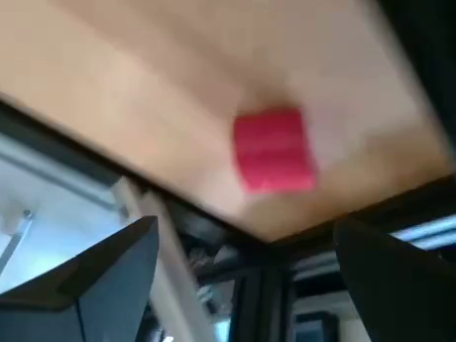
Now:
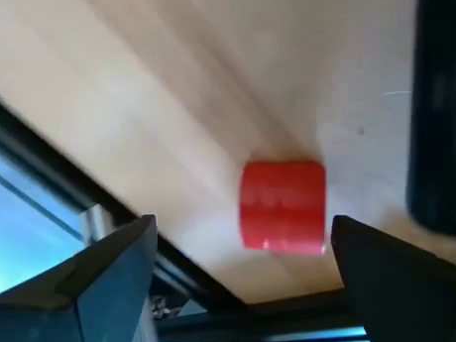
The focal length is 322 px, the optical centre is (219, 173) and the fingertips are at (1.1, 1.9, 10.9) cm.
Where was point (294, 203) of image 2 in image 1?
[280, 146]
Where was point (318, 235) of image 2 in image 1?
[307, 169]
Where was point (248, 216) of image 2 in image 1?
[246, 163]
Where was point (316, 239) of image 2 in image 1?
[307, 173]
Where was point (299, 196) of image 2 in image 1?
[283, 139]
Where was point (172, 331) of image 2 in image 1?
[212, 275]
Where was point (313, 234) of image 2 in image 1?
[303, 169]
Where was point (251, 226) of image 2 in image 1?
[251, 171]
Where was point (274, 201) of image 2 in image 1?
[263, 147]
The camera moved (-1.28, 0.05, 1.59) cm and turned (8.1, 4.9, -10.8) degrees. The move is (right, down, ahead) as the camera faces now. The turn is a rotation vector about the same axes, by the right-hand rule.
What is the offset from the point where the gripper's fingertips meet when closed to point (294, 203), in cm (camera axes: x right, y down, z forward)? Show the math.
Same point in image 1: (280, 146)
Lens distortion: small
With the camera's turn undone = (280, 146) rotated by (-8.1, -4.9, 10.8) degrees = (252, 201)
Parallax in x = 252 − 294 = -42 px
Pixels from centre = 252 − 219 = 33 px
Depth = (focal length × move right − pixels from centre × move ahead) ÷ parallax = (322 × (-1.28) − 33 × 1.59) ÷ (-42) = (-412.16 − 52.47) ÷ (-42) = -464.63 ÷ (-42) = 11.1 cm
Right of the camera = (x − centre x) × depth ÷ focal length = (294 − 219) × 11.1 ÷ 322 = 2.6 cm
Down from the camera = (y − centre y) × depth ÷ focal length = (203 − 173) × 11.1 ÷ 322 = 1.0 cm
Offset = (right, down, depth) − fingertips = (2.6, 1.0, 11.1) − (1.1, 1.9, 10.9) = (1.5, -0.9, 0.2) cm
Is that point where the fingertips would close? yes
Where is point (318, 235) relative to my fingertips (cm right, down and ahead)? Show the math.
Same point in image 1: (307, 169)
Lens distortion: small
With the camera's turn undone = (307, 169) rotated by (-8.1, -4.9, 10.8) degrees = (274, 228)
Parallax in x = 274 − 318 = -44 px
Pixels from centre = 274 − 219 = 55 px
Depth = (focal length × move right − pixels from centre × move ahead) ÷ parallax = (322 × (-1.28) − 55 × 1.59) ÷ (-44) = (-412.16 − 87.45) ÷ (-44) = -499.61 ÷ (-44) = 11.4 cm
Right of the camera = (x − centre x) × depth ÷ focal length = (318 − 219) × 11.4 ÷ 322 = 3.5 cm
Down from the camera = (y − centre y) × depth ÷ focal length = (235 − 173) × 11.4 ÷ 322 = 2.2 cm
Offset = (right, down, depth) − fingertips = (3.5, 2.2, 11.4) − (1.1, 1.9, 10.9) = (2.4, 0.3, 0.5) cm
Is that point where the fingertips would close? maybe
